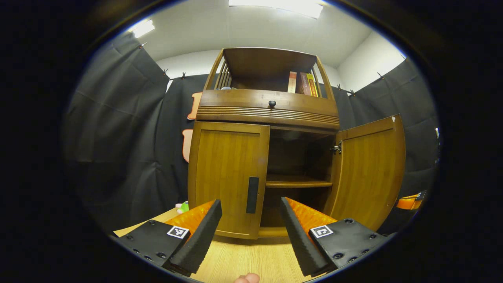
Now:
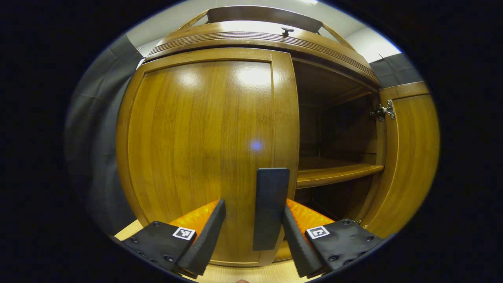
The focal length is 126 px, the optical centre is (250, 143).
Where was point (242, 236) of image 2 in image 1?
[243, 207]
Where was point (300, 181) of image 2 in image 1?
[269, 184]
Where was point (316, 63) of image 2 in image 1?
[286, 128]
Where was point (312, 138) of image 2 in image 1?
[301, 162]
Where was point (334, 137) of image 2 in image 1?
[313, 162]
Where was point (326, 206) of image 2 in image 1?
hidden
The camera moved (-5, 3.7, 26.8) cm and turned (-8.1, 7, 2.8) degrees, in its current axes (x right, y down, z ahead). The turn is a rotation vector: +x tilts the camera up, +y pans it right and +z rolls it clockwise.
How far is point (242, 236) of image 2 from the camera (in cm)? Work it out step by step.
Same point in image 1: (243, 207)
Lens distortion: too large to triangulate
Depth by eye ≈ 13.8 cm
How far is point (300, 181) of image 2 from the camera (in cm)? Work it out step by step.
Same point in image 1: (269, 184)
Lens distortion: too large to triangulate
Depth by eye ≈ 15.8 cm
